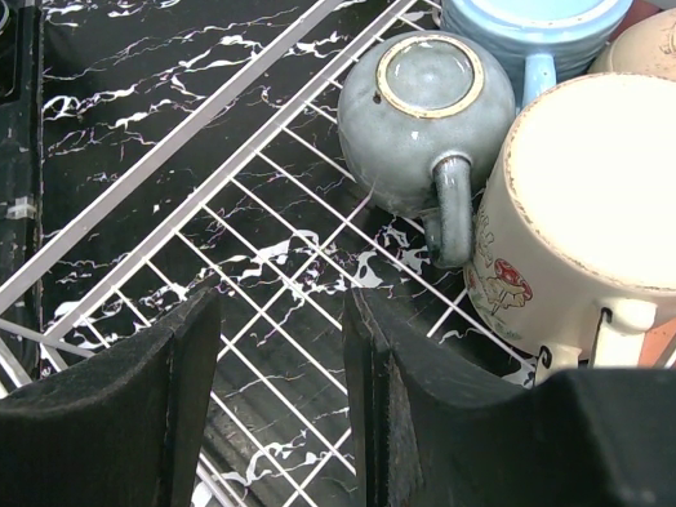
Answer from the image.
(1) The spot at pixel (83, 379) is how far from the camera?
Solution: About 3.1 inches from the camera.
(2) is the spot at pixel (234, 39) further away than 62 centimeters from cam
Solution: No
